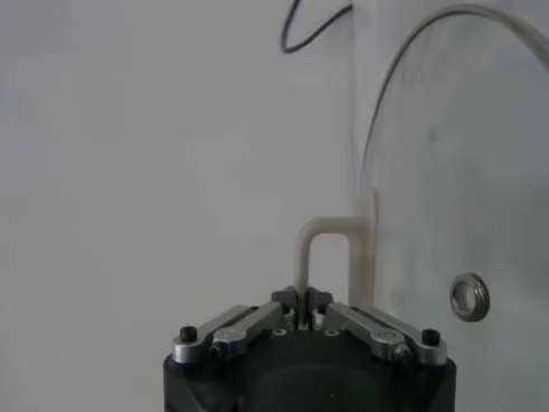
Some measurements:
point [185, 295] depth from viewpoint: 57.0 cm
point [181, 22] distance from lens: 52.4 cm
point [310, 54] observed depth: 54.2 cm
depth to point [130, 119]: 53.7 cm
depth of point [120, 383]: 56.6 cm
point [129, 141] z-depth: 54.0 cm
